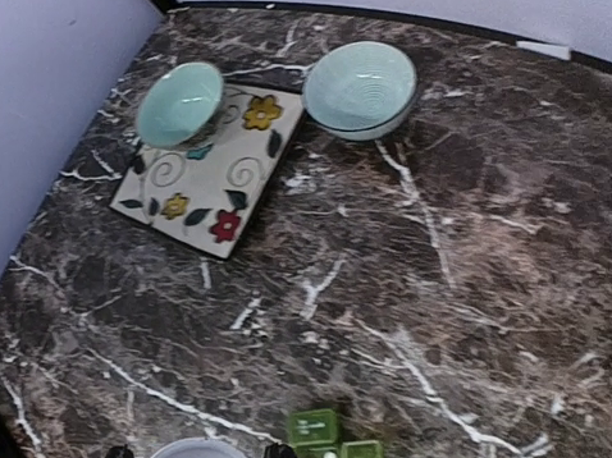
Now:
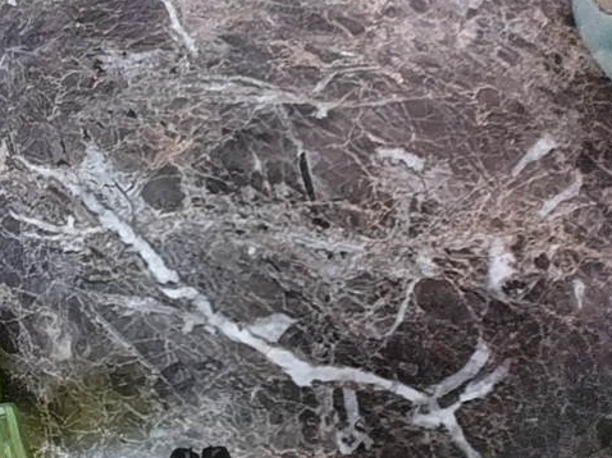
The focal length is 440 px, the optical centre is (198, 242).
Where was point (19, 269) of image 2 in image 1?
[357, 378]
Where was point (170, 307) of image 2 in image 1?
[430, 405]
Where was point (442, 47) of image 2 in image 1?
[558, 305]
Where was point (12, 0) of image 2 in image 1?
[342, 211]
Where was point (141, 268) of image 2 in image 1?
[420, 387]
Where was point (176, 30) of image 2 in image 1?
[444, 272]
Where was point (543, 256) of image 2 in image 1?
[576, 403]
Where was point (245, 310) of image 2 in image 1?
[460, 410]
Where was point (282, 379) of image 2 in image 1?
[468, 438]
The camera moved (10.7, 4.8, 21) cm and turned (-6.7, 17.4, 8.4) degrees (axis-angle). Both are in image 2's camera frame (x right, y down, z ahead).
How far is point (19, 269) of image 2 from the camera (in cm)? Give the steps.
In image 1: (357, 378)
Lens distortion: too large to triangulate
Depth by eye ≈ 16.5 cm
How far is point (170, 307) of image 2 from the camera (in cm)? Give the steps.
In image 1: (430, 405)
Lens distortion: too large to triangulate
Depth by eye ≈ 14.2 cm
